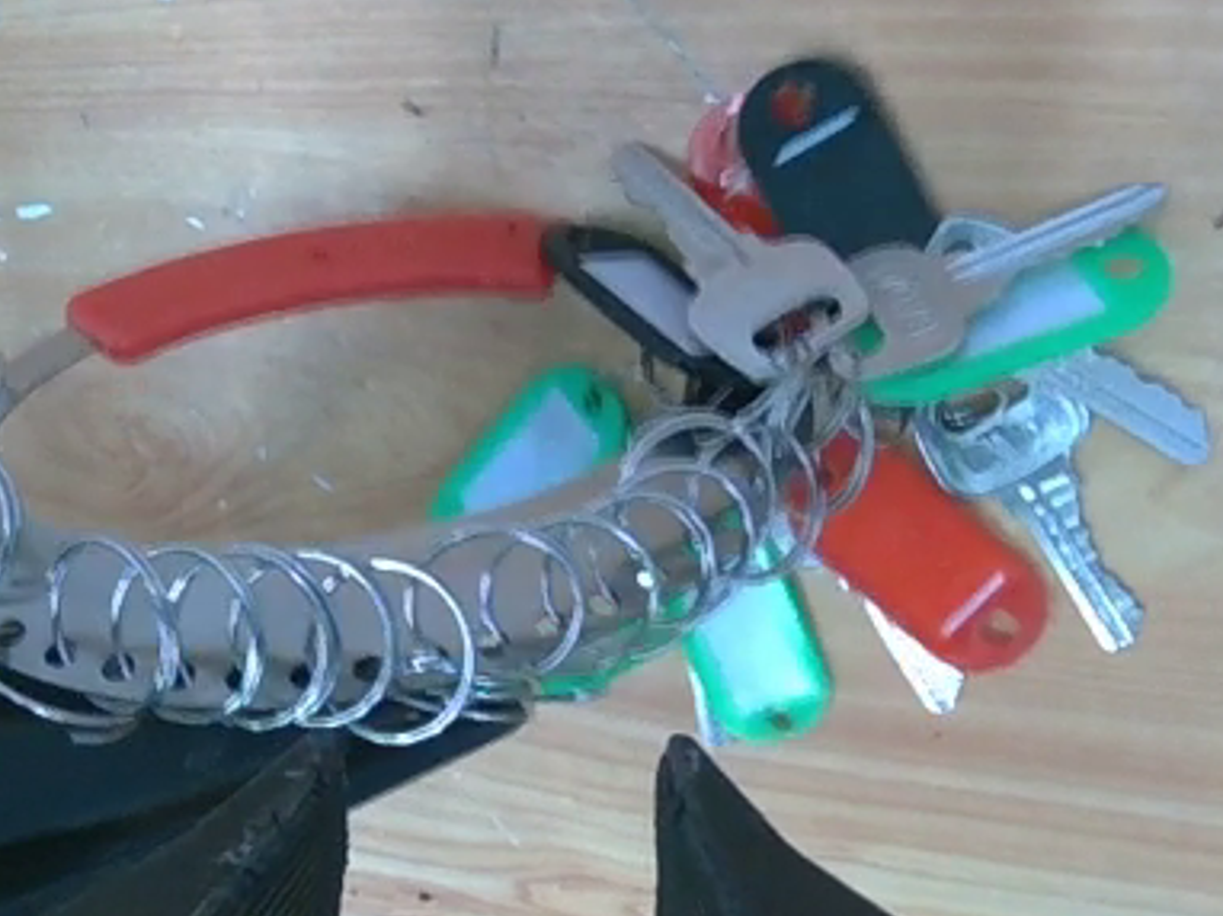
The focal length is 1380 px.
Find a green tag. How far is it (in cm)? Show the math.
Position in the image: (1070, 305)
Edge pixels: (867, 386), (1171, 266)
Apparent size = sqrt((1171 - 867)**2 + (386 - 266)**2) = 327 px
True size ~ 4.7 cm
Depth = focal length * true size / apparent size = 1380 * 4.7 / 327 = 19.8 cm
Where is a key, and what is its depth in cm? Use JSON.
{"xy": [1003, 456], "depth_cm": 21.9}
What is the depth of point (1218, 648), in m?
0.22
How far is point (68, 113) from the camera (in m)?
0.26
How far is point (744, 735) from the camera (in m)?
0.25
